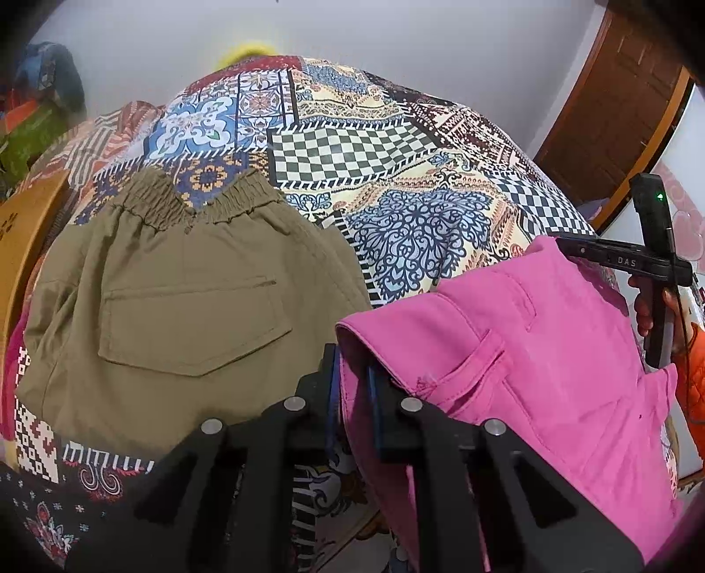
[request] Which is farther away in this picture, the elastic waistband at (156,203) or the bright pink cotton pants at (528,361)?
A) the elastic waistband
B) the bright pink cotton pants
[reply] A)
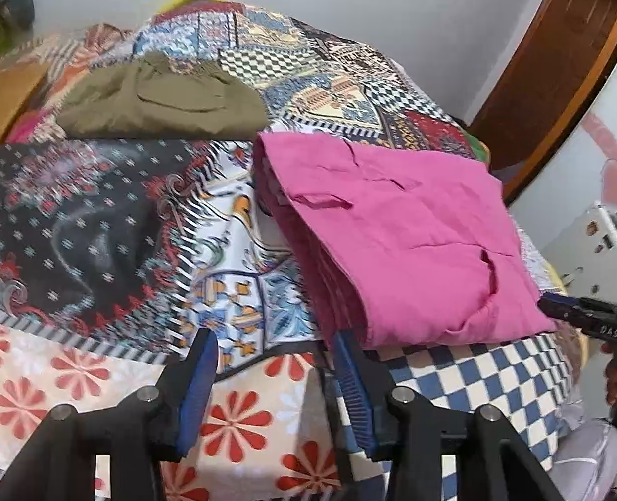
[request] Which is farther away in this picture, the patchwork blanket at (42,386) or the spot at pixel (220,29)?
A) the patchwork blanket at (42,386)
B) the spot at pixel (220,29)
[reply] B)
